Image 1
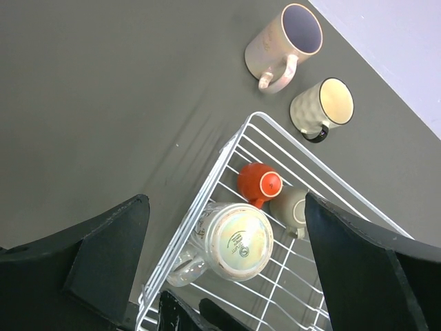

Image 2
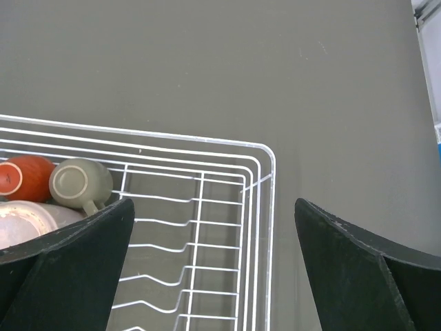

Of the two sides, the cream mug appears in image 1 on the right.
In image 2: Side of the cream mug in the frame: left.
